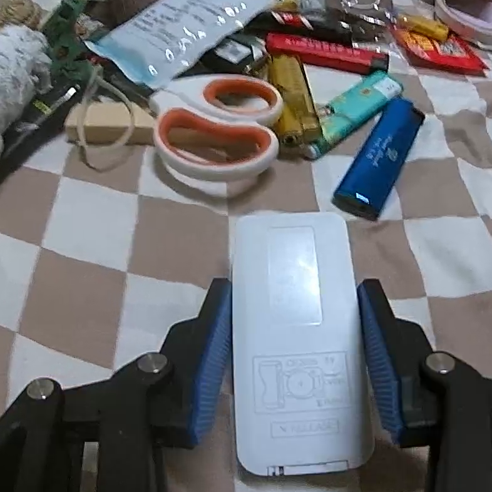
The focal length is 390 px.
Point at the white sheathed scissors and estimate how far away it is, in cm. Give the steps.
Location: (189, 103)
Endpoints: (154, 127), (270, 127)
Apparent size = 270 - 154 = 116 px
True size ~ 5.2 cm
Depth = focal length * true size / apparent size = 390 * 5.2 / 116 = 17.5 cm
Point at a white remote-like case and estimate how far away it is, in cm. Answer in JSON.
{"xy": [301, 397], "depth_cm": 9.7}
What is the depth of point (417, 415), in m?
0.066
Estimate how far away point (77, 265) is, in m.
0.131
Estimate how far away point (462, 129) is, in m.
0.208
